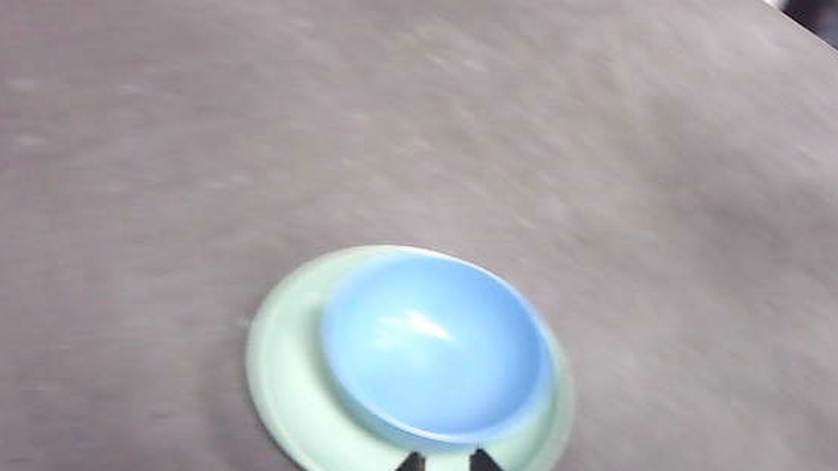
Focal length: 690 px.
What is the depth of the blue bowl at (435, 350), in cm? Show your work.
Actual span ≈ 13.6 cm
Edge pixels: (335, 381), (536, 315)
Apparent span = √((536 - 335)² + (381 - 315)²) = 212 px
Depth = focal length × actual span / apparent span = 690 × 13.6 / 212 = 44.3 cm
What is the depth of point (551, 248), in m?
0.571
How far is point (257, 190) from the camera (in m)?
0.542
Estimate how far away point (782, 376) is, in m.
0.536
